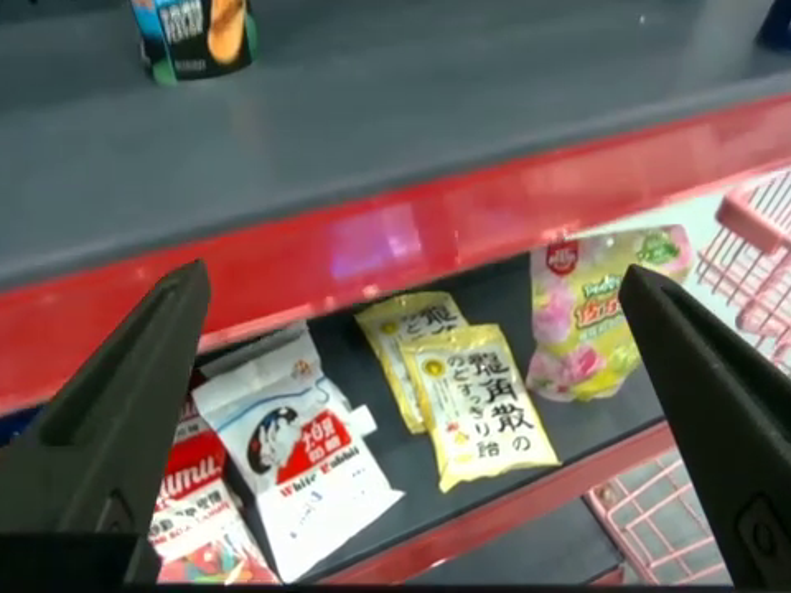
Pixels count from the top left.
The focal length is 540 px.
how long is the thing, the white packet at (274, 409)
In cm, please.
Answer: Roughly 21 cm.
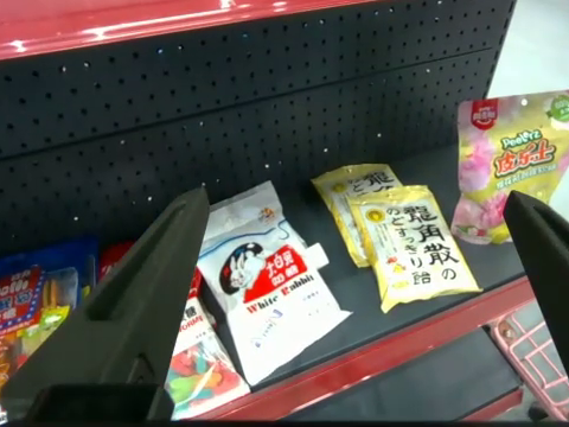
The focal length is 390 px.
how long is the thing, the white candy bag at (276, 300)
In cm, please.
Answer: Roughly 21 cm.
